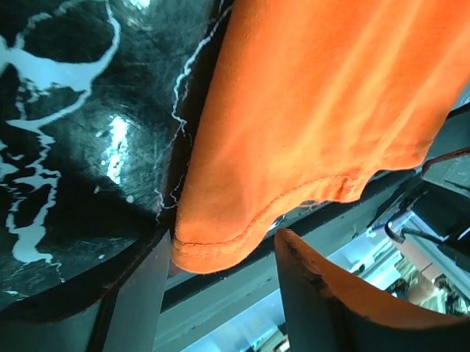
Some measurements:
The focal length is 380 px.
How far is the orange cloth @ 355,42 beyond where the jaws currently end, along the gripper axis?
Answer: 2.4 centimetres.
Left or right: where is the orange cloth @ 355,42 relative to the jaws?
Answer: Right.
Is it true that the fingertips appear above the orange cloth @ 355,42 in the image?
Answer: No.
